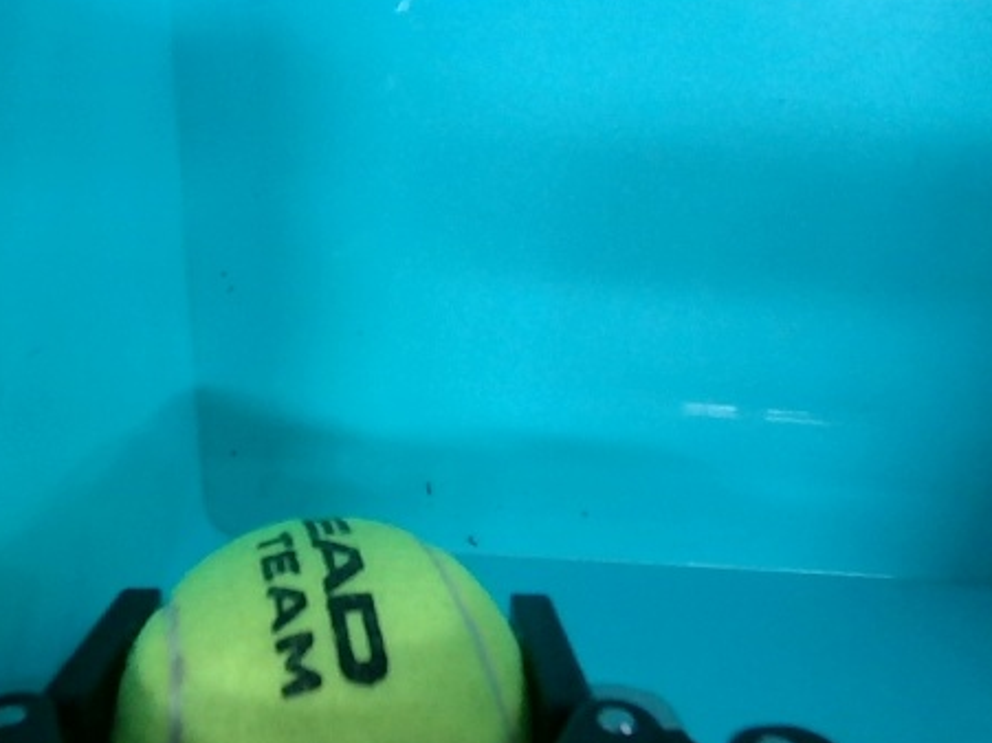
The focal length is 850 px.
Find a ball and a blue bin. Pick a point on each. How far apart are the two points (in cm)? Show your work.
Ball: at (320, 693), depth ≈ 10.9 cm
Blue bin: at (564, 185), depth ≈ 18.8 cm
Difference in the image plane ≈ 9.1 cm
Depth difference = 18.8 − 10.9 = 7.9 cm
Straight-line distance = √(difference in the image plane² + depth difference²) = √(9.1² + 7.9²) = 12.1 cm
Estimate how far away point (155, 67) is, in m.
0.175
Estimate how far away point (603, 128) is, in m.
0.182
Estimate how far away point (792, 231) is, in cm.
19.0
